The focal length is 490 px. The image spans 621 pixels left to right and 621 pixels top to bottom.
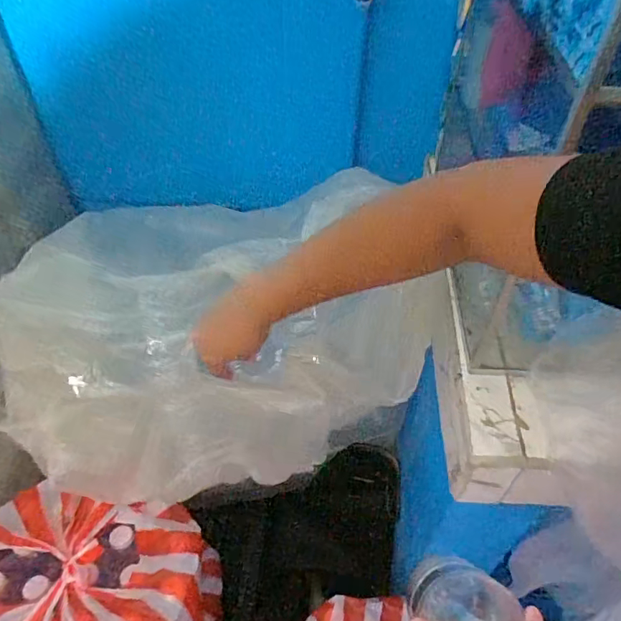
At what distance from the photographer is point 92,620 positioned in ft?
2.076

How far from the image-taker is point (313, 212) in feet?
1.682

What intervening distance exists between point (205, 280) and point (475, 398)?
32.9 cm

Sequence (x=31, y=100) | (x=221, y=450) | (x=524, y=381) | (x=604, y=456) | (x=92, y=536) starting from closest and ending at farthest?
(x=604, y=456)
(x=524, y=381)
(x=221, y=450)
(x=92, y=536)
(x=31, y=100)

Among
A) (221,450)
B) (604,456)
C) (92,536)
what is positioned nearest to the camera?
(604,456)

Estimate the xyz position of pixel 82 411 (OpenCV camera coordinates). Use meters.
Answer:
(-0.239, 0.110, 0.544)

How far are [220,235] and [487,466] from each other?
23.71 inches

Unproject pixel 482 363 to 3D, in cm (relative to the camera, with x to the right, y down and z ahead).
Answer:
(20.3, 6.2, 54.5)

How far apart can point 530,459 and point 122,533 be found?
57.3cm

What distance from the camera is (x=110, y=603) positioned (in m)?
0.640

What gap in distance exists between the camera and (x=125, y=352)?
53.2 cm

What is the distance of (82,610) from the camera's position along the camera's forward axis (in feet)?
2.076

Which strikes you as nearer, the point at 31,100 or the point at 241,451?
the point at 241,451

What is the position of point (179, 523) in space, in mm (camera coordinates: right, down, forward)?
(-185, 311, 721)

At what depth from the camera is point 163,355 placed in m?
0.539

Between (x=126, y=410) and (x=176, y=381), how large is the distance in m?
0.061

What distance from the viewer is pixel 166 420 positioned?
22.28 inches

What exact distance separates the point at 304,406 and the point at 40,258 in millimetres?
357

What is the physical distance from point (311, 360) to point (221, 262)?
6.00 inches

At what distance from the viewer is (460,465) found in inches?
19.98

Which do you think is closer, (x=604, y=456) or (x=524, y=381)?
(x=604, y=456)

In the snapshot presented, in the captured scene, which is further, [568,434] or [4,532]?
[4,532]

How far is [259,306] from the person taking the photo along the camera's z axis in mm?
469
